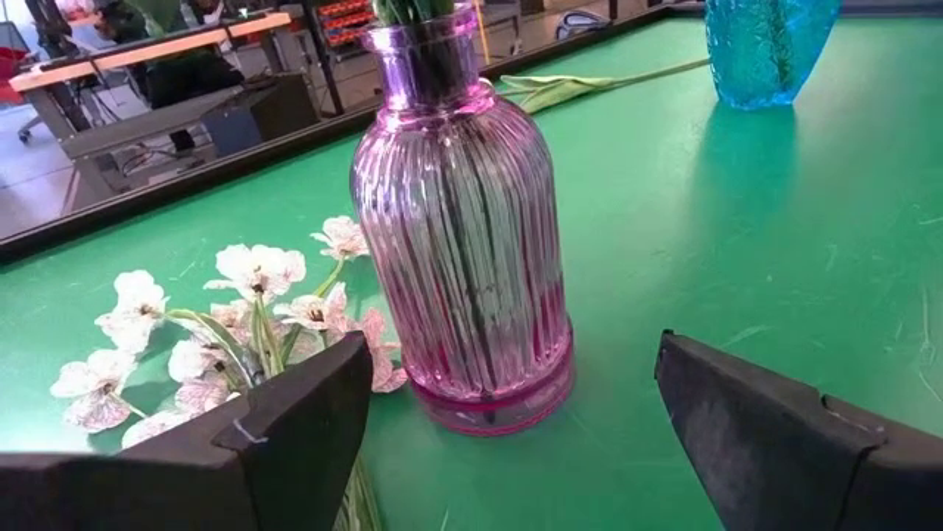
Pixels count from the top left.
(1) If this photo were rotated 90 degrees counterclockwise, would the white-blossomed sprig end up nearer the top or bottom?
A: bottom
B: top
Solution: A
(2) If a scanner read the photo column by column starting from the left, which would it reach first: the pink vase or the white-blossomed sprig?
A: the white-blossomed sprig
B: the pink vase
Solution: A
